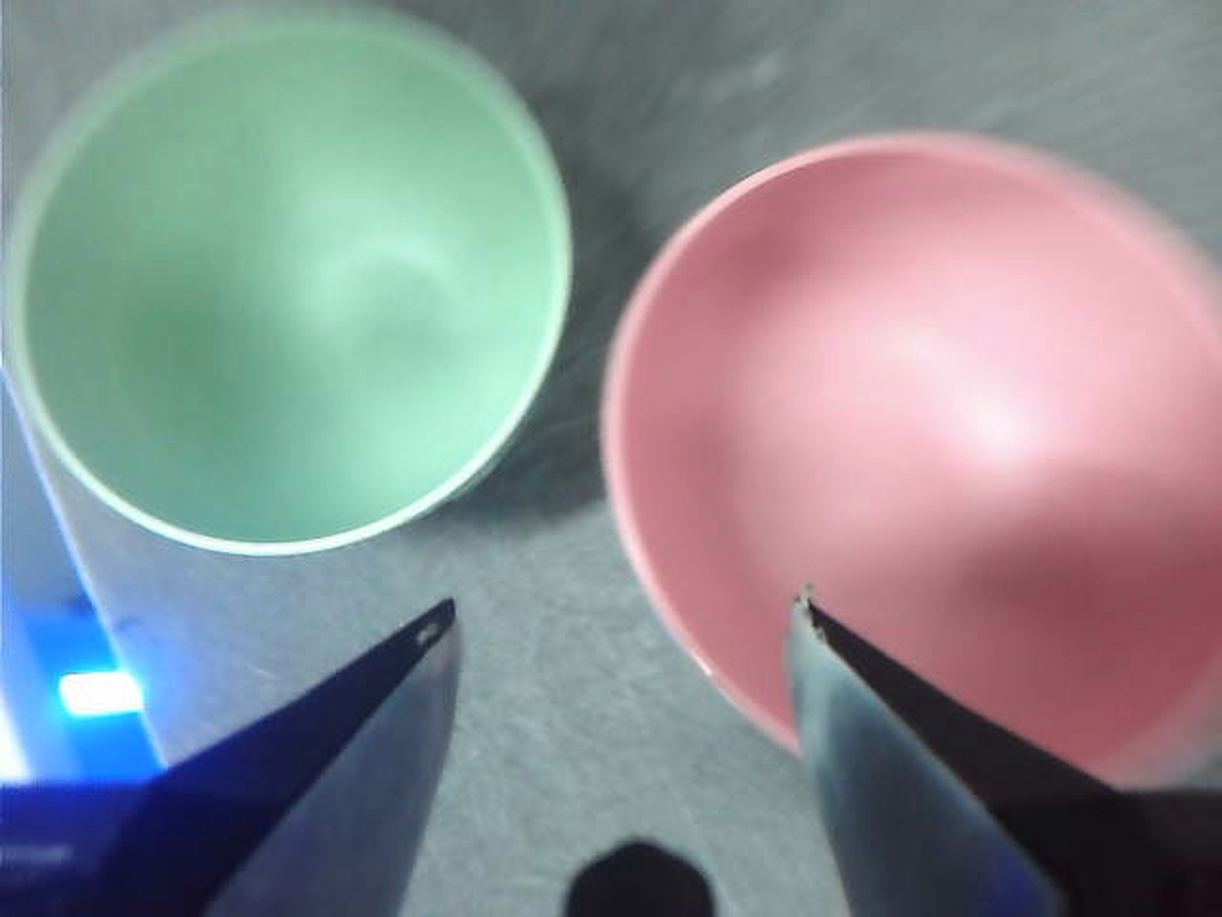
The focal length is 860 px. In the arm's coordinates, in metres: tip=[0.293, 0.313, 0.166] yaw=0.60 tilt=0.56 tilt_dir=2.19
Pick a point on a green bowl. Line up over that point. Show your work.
Green bowl: at (291, 262)
Where the gripper would land: (626, 620)
Gap right in the image ≈ -0.118 m
Gap up in the image ≈ 0.121 m
Image right, in the arm's axes = (cos(yaw), sin(yaw)) = (cos(0.60), sin(0.60)) = (0.825, 0.565)
Image up, in the arm's axes = (-sin(yaw), cos(yaw)) = (-0.565, 0.825)
Move = gap right · image right + gap up · image up = -0.118 · (0.825, 0.565) + 0.121 · (-0.565, 0.825) = (-0.166, 0.033) m
New position = tip + move = (0.293, 0.313) + (-0.166, 0.033) = (0.127, 0.346) m
Distance to move = √((-0.166)² + 0.033²) = 0.169 m
Lined up to begin with (within 0.02 m)? 0.169 ≥ 0.02, so no
